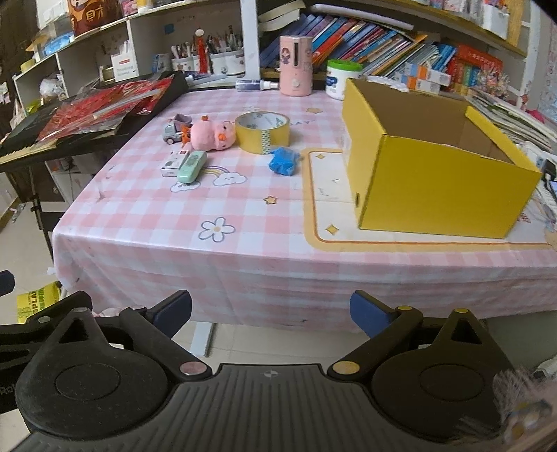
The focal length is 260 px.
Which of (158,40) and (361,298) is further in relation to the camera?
(158,40)

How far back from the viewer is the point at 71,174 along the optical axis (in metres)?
1.028

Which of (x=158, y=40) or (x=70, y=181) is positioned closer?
(x=158, y=40)

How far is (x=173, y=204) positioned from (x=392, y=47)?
774 millimetres

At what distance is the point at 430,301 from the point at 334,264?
6.54 inches

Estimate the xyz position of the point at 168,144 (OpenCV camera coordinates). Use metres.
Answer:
(-0.186, -0.162, 0.442)

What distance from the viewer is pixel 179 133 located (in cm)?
42.9

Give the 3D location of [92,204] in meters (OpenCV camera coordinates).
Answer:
(-0.271, -0.041, 0.333)

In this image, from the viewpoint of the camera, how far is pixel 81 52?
2.328 ft

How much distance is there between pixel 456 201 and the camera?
0.232 m

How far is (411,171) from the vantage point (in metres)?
0.217

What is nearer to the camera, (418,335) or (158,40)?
(418,335)

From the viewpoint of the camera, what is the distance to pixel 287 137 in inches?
15.67

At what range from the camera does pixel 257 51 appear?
0.593 meters

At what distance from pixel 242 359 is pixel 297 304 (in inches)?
26.95

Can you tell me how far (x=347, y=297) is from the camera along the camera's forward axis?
0.295 metres

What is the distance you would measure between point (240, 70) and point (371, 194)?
0.777 meters
